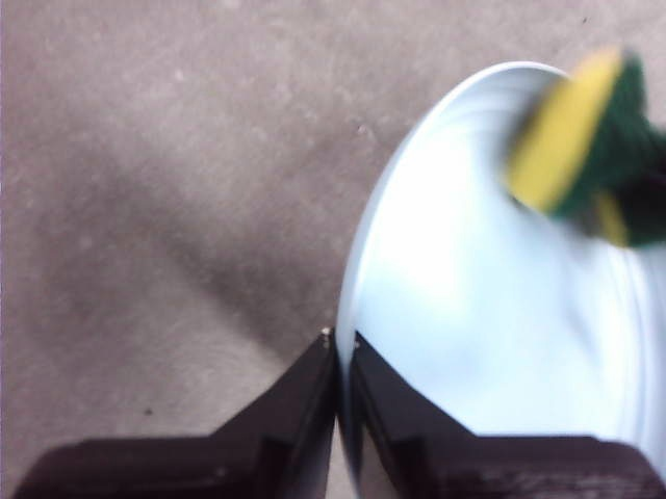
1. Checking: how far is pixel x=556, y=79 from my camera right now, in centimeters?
18.1cm.
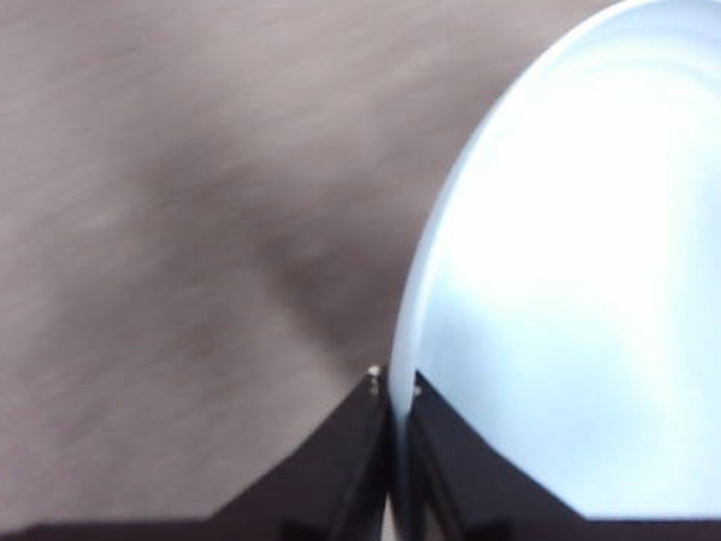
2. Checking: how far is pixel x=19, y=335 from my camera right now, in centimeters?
30.8cm.
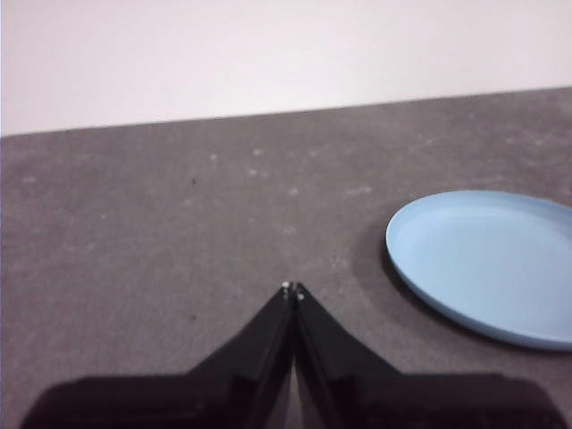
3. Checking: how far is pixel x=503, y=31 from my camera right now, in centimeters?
81.4cm.
